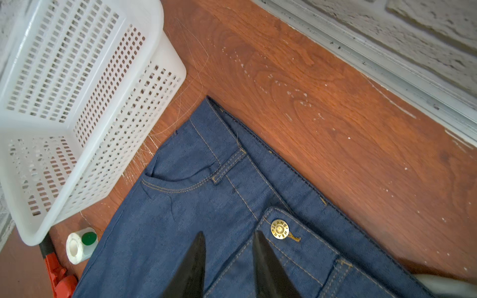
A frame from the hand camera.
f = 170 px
Operator: Could you estimate how far the brass button is from the gripper's fingertips in each direction? Please give signed x, y, z in millimeters, where the axes are x right, y down, z forward.
Robot: (59, 41, 104)
Operator: Along the camera axes (x right, y down, z forward), how far is the white tape roll from the camera in each direction? Give signed values in millimeters.
Robot: (-284, 185, 313)
